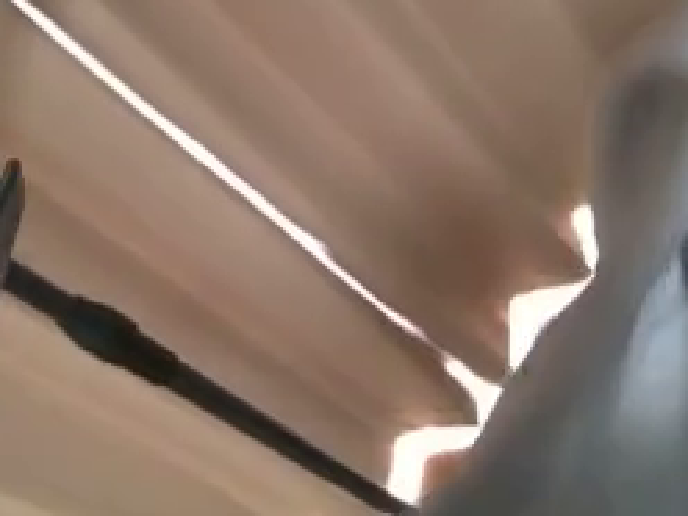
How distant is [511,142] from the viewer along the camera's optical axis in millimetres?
1122

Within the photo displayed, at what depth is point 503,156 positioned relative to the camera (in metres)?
1.121

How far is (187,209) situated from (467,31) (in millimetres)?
367

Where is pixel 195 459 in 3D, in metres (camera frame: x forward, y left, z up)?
(1.082, 0.178, -0.239)

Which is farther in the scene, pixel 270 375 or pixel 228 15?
pixel 270 375

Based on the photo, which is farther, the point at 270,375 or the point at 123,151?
the point at 270,375

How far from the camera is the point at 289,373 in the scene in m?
1.131

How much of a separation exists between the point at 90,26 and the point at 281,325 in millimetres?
446

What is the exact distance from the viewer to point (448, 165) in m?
1.068

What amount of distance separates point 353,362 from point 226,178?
1.178 feet

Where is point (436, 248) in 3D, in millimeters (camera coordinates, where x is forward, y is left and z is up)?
(1138, -114, 13)

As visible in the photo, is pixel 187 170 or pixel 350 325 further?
pixel 350 325

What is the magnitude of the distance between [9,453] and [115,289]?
197 millimetres

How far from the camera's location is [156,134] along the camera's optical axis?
82.8 cm

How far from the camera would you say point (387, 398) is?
4.037 feet

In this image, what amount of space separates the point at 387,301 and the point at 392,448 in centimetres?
30.1

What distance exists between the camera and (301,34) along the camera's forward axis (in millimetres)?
877

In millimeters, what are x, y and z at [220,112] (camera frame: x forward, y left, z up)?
(849, 117, 138)

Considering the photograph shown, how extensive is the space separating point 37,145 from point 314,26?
0.950 feet

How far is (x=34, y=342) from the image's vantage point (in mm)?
864

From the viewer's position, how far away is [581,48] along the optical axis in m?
1.106
